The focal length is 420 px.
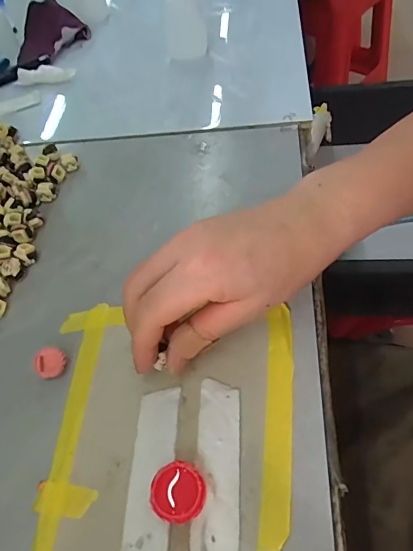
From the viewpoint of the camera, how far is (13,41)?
52.6 cm

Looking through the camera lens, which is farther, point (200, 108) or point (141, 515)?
point (200, 108)

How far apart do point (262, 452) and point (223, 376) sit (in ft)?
0.161

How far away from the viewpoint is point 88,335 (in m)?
0.286

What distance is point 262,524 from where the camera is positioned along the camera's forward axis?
211 millimetres

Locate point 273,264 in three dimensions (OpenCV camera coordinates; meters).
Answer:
(0.036, -0.006, 0.224)

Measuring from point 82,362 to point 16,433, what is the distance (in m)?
0.056

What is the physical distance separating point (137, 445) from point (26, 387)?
0.088 m

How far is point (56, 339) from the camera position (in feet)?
0.944

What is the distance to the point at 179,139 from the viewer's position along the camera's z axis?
1.300 feet

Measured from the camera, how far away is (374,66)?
1.580 meters

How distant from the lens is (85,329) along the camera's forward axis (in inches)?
11.43

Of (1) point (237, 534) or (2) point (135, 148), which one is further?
(2) point (135, 148)

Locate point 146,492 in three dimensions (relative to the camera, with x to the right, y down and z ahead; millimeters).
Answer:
(-32, 115, 223)

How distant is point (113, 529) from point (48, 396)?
8.9 centimetres

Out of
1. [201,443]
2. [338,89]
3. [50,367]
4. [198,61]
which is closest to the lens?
[201,443]

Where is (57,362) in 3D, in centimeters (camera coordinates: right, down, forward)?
(-9.6, 5.6, 27.1)

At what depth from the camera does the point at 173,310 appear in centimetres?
22.6

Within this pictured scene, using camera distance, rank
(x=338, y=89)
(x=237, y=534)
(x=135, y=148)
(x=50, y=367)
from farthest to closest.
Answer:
(x=338, y=89) → (x=135, y=148) → (x=50, y=367) → (x=237, y=534)

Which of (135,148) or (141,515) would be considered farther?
(135,148)

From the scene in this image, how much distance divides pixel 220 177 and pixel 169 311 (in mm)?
168

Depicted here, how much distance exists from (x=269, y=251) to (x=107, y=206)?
0.613 ft

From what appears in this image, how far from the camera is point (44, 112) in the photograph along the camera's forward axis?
0.462 m
